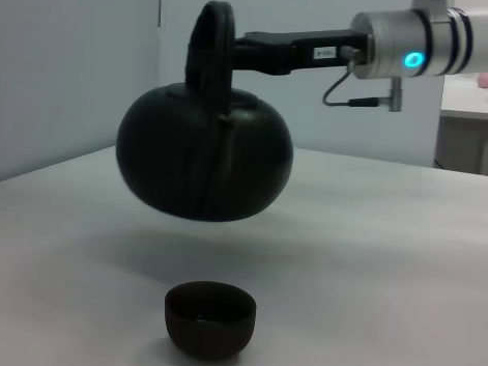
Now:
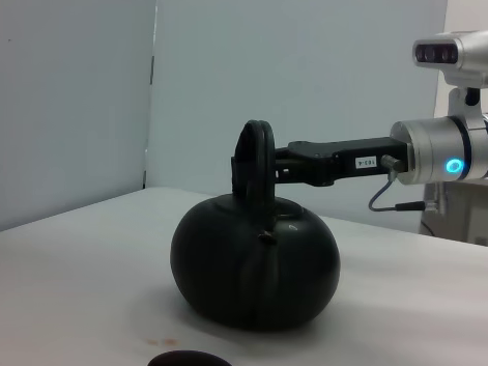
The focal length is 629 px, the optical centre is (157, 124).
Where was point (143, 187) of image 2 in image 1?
hidden
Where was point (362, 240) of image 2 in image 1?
[373, 175]
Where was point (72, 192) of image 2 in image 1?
[82, 137]
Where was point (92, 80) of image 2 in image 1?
[98, 24]
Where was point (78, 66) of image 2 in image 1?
[83, 10]
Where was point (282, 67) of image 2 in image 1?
[291, 4]
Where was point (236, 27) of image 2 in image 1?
out of view
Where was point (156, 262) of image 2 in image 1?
hidden
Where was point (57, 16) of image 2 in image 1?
out of view
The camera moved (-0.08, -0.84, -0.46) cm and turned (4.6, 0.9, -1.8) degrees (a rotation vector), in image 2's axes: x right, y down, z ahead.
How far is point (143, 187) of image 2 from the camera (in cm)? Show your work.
Same point in image 1: hidden, so can't triangulate
Depth: about 99.4 cm
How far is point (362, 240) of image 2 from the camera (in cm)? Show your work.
Same point in image 1: (373, 175)
Lens distortion: small
Without the rotation = (373, 175) rotated by (-4.6, -0.9, 1.8) degrees = (362, 233)
Shift in y = 233 - 240 = -7 px, too small to triangulate
Depth: about 76.3 cm
